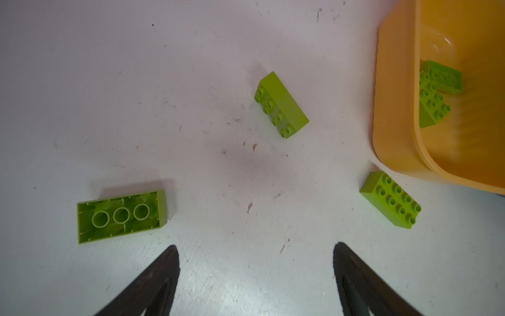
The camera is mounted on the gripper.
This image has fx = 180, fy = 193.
<question>Is a rightward sweep from the image centre the one that risks meeting the green brick at (x=118, y=216)?</question>
<answer>No.</answer>
<question>Tapping the green brick at (x=118, y=216) on its left side as the camera sees it: will that move the green brick at (x=118, y=216) away from the lego at (x=381, y=190)?</question>
<answer>No.</answer>
